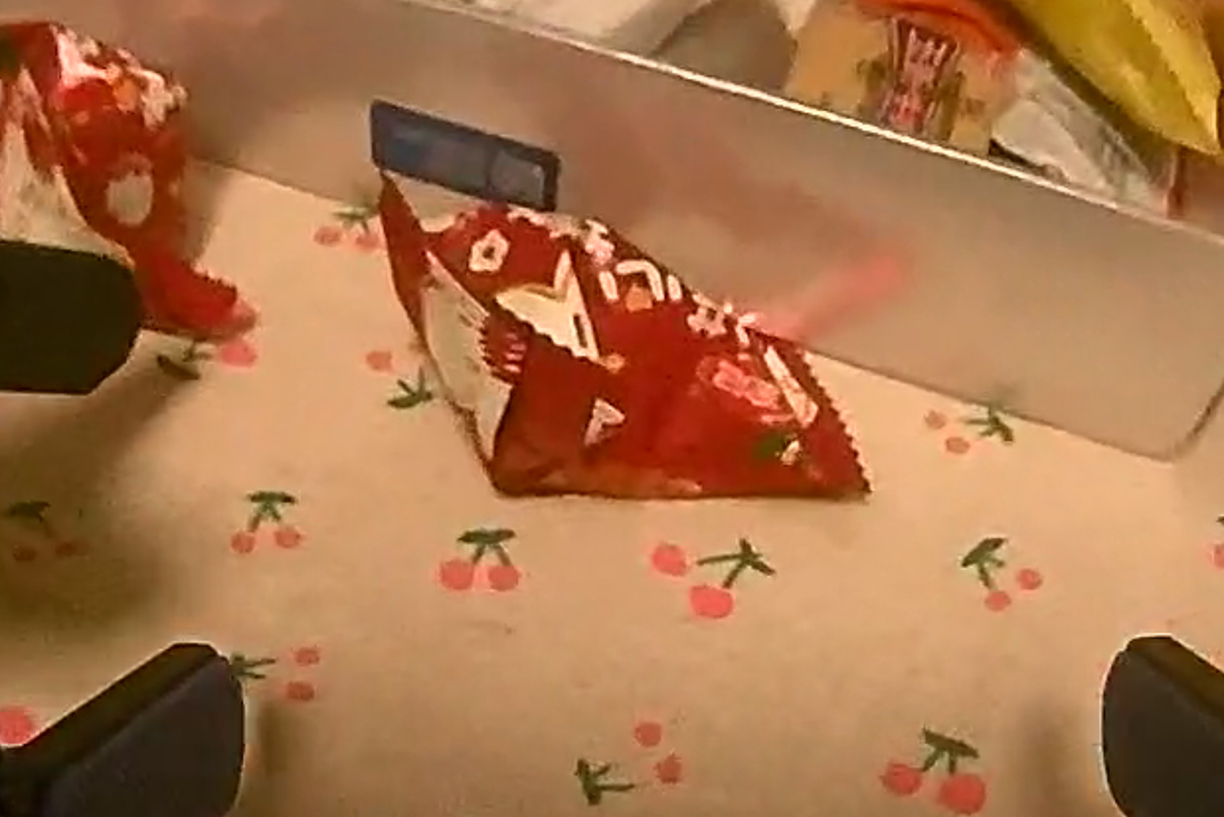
Question: Would tapping the pink-lined box near x=963, y=273 from the right move it closer to the middle of the image?
Options: no | yes
Answer: yes

Question: If the camera turned away from the pink-lined box near x=963, y=273 by mistake, from which edge of the view would the pink-lined box near x=963, y=273 leave, left or right?
Options: left | right
Answer: right

